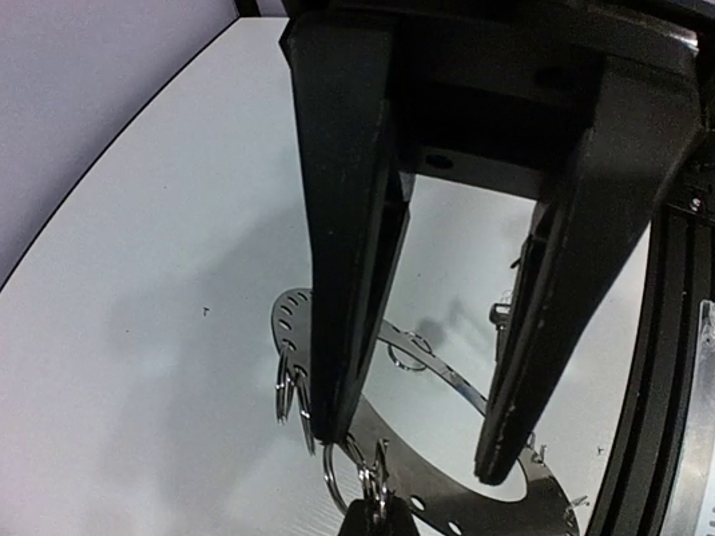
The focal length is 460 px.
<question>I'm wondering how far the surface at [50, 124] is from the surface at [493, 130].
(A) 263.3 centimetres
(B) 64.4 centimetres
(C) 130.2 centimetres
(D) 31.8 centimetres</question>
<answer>(B) 64.4 centimetres</answer>
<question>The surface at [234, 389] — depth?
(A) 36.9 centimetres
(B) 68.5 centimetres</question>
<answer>(A) 36.9 centimetres</answer>
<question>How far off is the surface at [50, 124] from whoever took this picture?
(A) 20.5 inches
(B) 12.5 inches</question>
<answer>(A) 20.5 inches</answer>
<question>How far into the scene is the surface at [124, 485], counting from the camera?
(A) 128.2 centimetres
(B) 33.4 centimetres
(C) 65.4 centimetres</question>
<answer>(B) 33.4 centimetres</answer>
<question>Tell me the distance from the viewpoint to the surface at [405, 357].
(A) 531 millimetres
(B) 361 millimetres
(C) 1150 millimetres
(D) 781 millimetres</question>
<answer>(B) 361 millimetres</answer>
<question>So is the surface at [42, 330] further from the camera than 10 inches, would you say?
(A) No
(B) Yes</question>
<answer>(B) Yes</answer>
